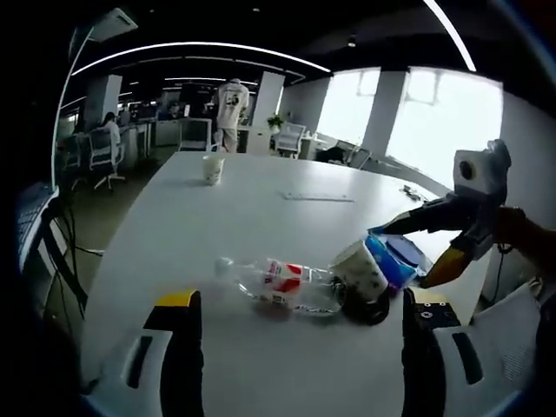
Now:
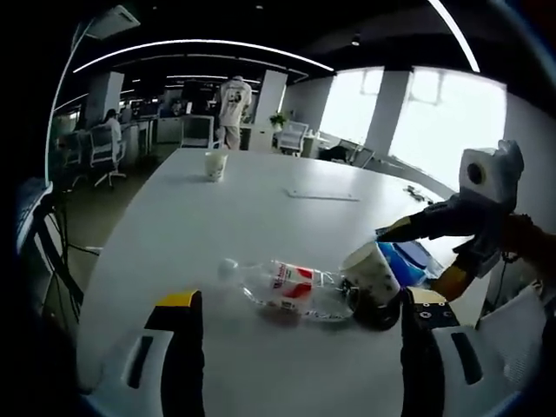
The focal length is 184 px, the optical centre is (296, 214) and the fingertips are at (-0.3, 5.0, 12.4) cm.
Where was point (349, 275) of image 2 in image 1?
[337, 272]
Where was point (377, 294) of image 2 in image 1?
[364, 290]
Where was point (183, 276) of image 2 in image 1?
[181, 275]
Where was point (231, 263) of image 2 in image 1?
[226, 261]
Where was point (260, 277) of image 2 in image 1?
[253, 273]
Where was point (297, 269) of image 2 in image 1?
[287, 266]
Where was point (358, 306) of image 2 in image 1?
[345, 301]
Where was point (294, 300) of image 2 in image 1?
[284, 294]
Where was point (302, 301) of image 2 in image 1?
[292, 295]
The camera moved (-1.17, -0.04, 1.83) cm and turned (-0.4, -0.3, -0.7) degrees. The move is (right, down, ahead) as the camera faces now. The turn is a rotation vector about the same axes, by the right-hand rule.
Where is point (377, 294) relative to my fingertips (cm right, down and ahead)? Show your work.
Match in image 1: (364, 290)
Lens distortion: too large to triangulate
Depth ≈ 21.8 cm
Right of the camera ≈ 11.1 cm
Down from the camera ≈ 10.9 cm
Offset = (right, down, depth) - fingertips = (11.1, 10.9, 21.8) - (-0.3, 5.0, 12.4) = (11.4, 5.9, 9.4) cm
Between the fingers? no
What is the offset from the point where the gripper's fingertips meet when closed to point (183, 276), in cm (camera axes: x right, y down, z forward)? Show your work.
Match in image 1: (181, 275)
Lens distortion: too large to triangulate
Depth ≈ 21.4 cm
Right of the camera ≈ -16.0 cm
Down from the camera ≈ 8.8 cm
Offset = (right, down, depth) - fingertips = (-16.0, 8.8, 21.4) - (-0.3, 5.0, 12.4) = (-15.7, 3.8, 9.0) cm
Between the fingers? no
